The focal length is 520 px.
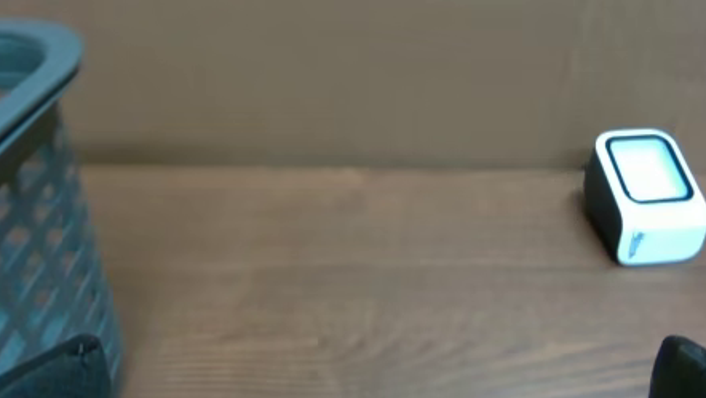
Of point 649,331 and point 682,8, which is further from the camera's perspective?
point 682,8

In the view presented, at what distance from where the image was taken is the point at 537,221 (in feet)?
1.87

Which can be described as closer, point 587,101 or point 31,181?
point 31,181

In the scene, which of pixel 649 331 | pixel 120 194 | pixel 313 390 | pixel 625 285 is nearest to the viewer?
pixel 313 390

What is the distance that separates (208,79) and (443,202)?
30.6cm

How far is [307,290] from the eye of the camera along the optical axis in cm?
50.5

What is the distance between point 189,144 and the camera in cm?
66.2

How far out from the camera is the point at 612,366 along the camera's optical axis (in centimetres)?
43.0

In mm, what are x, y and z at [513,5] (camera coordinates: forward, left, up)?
(517, -164, 197)

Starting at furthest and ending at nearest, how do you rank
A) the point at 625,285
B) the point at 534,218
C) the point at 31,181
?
the point at 534,218
the point at 625,285
the point at 31,181

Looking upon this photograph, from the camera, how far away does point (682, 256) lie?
509 mm

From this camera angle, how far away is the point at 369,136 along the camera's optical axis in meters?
0.63

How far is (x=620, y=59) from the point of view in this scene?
0.54 metres

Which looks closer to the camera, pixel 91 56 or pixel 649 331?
pixel 649 331

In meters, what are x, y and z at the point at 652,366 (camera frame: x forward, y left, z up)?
(0.085, -0.050, -0.028)

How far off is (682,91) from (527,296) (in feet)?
0.99

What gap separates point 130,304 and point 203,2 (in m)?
0.31

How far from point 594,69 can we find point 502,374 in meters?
0.34

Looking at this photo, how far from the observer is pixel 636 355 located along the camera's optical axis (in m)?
0.44

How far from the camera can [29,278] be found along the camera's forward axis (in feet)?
0.94

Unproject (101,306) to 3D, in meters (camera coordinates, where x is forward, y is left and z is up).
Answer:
(0.371, 0.176, -0.075)

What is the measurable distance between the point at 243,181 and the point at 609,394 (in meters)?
0.44

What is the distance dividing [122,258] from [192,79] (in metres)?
0.21
